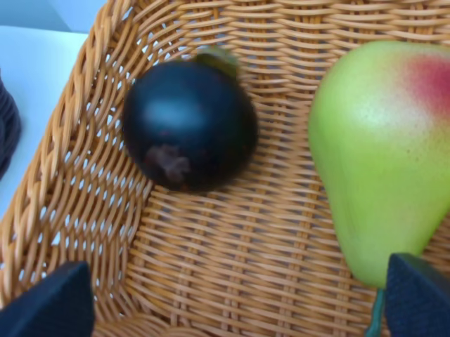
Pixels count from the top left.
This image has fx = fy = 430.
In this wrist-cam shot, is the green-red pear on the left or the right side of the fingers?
right
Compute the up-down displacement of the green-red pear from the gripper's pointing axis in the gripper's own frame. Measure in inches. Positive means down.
-0.7
